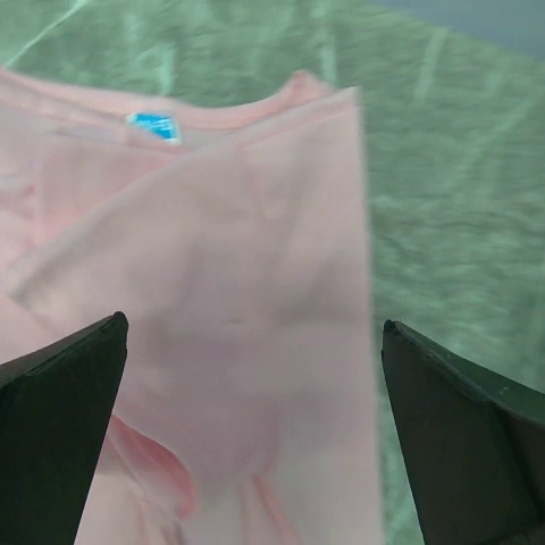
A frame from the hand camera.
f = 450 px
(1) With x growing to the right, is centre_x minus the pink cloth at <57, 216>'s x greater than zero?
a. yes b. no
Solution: a. yes
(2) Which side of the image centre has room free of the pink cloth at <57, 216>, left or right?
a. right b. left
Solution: a. right
